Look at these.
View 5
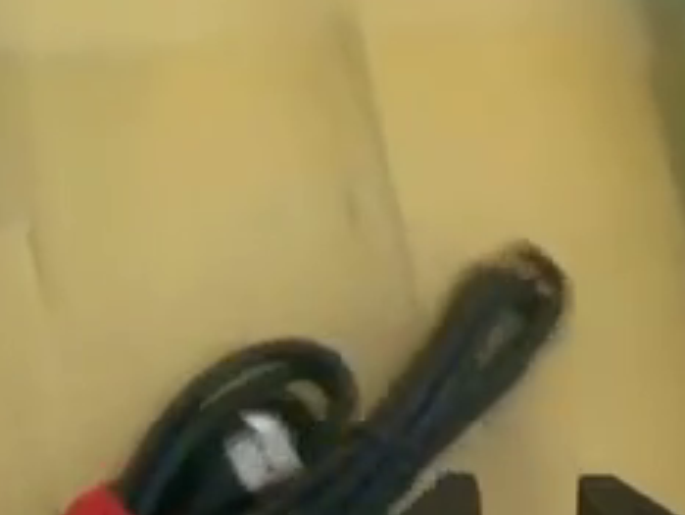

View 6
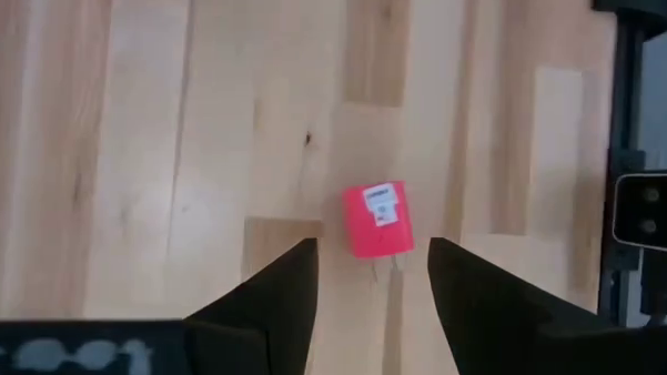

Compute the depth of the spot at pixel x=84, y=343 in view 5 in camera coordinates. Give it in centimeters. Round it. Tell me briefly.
23 cm, roughly.
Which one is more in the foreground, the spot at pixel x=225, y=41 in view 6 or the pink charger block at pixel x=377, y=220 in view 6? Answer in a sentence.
The pink charger block at pixel x=377, y=220 in view 6 is nearer the lens.
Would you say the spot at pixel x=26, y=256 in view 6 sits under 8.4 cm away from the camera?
no
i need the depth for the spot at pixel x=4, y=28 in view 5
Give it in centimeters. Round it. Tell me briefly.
Close to 25 cm.
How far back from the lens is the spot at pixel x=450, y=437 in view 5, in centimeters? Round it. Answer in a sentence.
Its depth is about 23 cm.
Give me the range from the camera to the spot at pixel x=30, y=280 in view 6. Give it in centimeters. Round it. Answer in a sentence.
I'd estimate 21 cm.
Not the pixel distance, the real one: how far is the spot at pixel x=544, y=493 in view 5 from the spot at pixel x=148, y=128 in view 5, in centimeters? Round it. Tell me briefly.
Around 14 cm, point to point.
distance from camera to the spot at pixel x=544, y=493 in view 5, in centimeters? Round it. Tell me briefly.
About 24 cm from the camera.
